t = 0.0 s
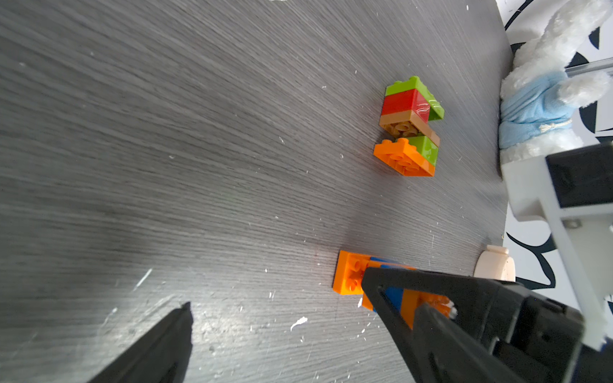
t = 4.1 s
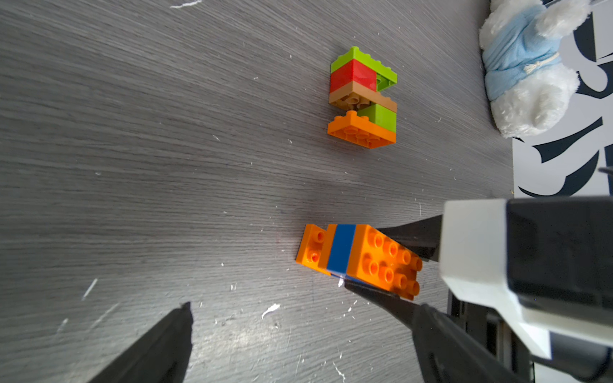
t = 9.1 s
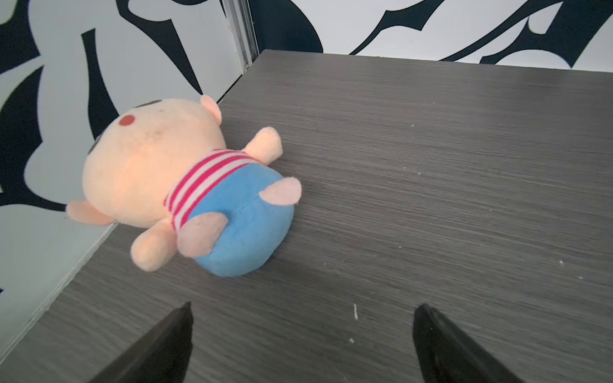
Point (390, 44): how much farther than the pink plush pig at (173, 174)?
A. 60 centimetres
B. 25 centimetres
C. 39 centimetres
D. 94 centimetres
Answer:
B. 25 centimetres
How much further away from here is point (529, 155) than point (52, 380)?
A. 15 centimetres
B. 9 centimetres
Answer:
B. 9 centimetres
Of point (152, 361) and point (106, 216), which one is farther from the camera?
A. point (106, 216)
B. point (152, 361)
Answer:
A. point (106, 216)
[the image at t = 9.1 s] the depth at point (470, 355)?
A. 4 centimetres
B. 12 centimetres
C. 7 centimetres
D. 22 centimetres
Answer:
C. 7 centimetres
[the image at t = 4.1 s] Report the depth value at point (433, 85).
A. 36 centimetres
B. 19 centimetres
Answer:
A. 36 centimetres
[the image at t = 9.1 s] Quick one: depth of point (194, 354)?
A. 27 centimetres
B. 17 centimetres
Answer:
B. 17 centimetres
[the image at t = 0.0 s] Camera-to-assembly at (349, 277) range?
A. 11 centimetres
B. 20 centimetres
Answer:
B. 20 centimetres
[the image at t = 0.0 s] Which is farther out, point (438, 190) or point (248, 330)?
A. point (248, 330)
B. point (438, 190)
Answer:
B. point (438, 190)
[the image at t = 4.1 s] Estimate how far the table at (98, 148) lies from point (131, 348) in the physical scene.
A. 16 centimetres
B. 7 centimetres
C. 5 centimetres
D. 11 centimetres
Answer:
D. 11 centimetres
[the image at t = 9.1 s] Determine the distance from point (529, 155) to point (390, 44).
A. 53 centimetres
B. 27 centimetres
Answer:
B. 27 centimetres
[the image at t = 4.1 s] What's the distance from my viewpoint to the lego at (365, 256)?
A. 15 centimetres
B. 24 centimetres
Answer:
A. 15 centimetres
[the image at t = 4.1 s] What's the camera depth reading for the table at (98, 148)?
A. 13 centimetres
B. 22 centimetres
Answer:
A. 13 centimetres
